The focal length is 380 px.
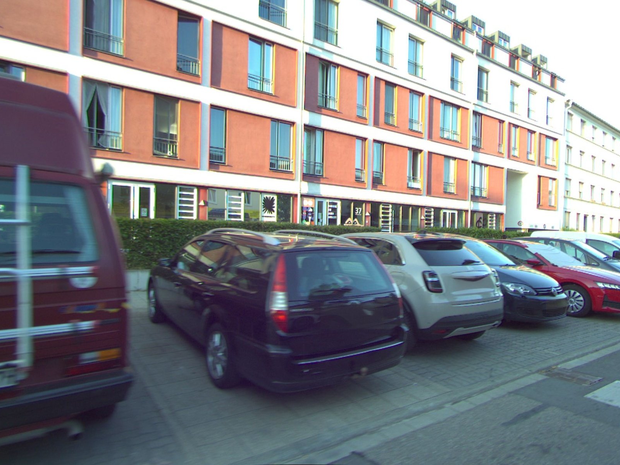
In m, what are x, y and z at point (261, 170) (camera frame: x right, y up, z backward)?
(-2.30, 2.82, -18.18)

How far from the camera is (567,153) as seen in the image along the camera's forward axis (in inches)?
1489

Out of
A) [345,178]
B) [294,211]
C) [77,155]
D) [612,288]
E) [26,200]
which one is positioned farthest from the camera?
[345,178]

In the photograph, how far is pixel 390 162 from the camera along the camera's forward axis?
23.3 meters

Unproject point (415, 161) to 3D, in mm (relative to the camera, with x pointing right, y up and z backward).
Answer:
(6811, 4446, -24924)

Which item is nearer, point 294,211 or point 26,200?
point 26,200

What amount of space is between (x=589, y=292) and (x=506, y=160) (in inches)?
1027

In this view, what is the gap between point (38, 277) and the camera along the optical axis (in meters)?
2.04

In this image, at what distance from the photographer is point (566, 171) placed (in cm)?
3741

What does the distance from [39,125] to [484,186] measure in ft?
101

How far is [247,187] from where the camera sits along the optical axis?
1775 centimetres

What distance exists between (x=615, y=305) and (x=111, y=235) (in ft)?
29.5

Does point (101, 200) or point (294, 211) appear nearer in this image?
point (101, 200)

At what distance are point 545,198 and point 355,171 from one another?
22.7m

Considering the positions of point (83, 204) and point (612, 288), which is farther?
point (612, 288)

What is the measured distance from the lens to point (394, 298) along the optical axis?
3988 millimetres

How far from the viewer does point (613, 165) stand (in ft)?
154

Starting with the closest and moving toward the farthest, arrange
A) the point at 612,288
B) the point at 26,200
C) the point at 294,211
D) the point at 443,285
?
1. the point at 26,200
2. the point at 443,285
3. the point at 612,288
4. the point at 294,211

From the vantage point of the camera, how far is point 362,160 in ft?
72.6

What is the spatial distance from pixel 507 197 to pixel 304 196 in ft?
73.5

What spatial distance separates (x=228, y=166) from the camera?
17.2 meters

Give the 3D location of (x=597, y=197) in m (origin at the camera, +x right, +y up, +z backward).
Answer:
(32.79, 3.87, -44.21)

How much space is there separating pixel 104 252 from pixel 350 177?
769 inches
